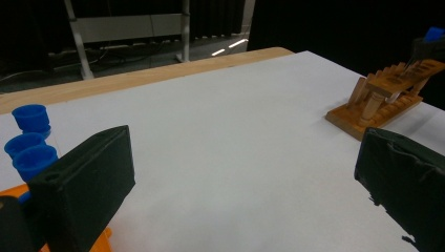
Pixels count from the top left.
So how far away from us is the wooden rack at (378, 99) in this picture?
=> 32.0 centimeters
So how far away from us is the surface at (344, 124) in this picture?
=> 36.0 centimeters
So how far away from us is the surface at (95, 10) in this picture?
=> 159.9 centimeters
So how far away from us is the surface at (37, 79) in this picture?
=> 150.8 centimeters
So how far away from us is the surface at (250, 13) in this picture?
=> 267.2 centimeters
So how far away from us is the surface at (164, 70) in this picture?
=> 50.1 centimeters
